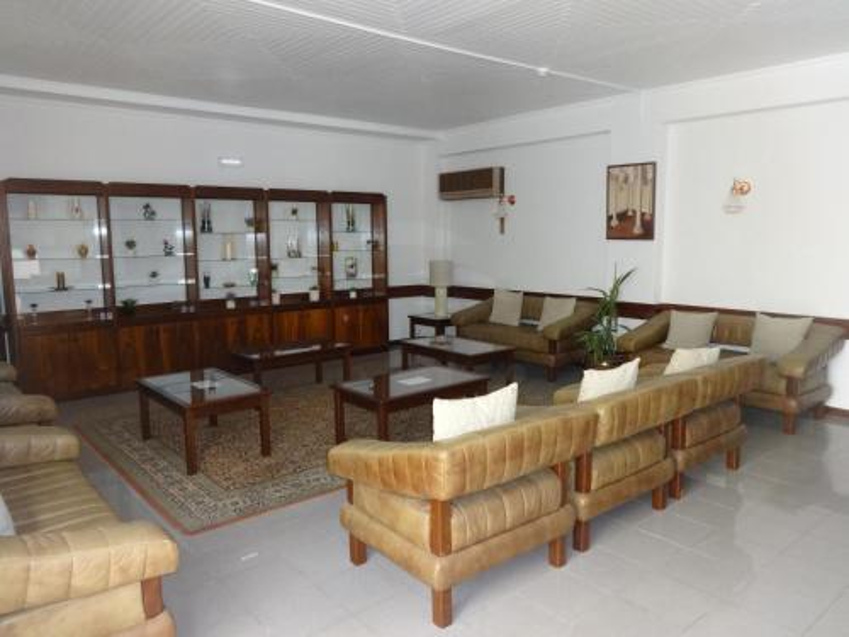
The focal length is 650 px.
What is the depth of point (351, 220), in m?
8.922
